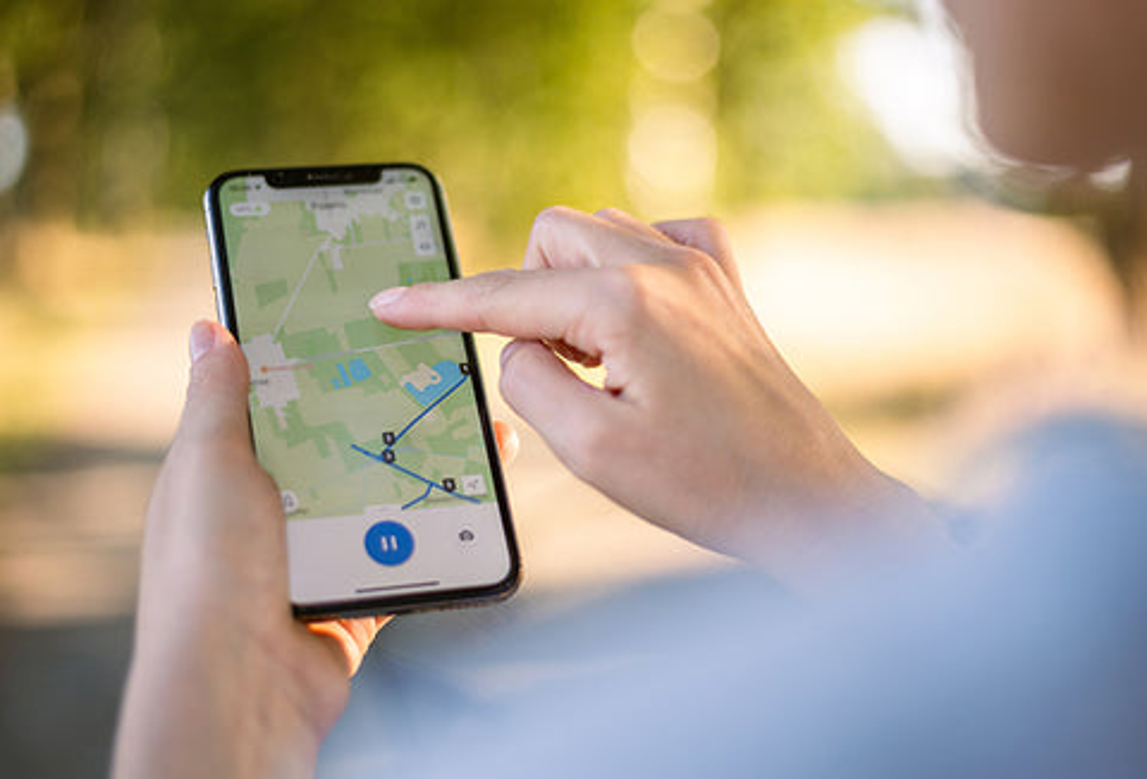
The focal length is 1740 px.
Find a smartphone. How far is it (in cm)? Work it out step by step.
Location: (362, 388)
Endpoints: (295, 168), (424, 608)
Size in the image = √((424 − 295)² + (608 − 168)²) = 459 px
True size ≈ 14.2 cm
Distance from the camera = focal length × true size ÷ size in the image = 1740 × 14.2 ÷ 459 = 53.8 cm
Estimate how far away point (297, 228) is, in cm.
57.2
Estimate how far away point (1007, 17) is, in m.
0.397
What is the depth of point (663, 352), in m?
0.453
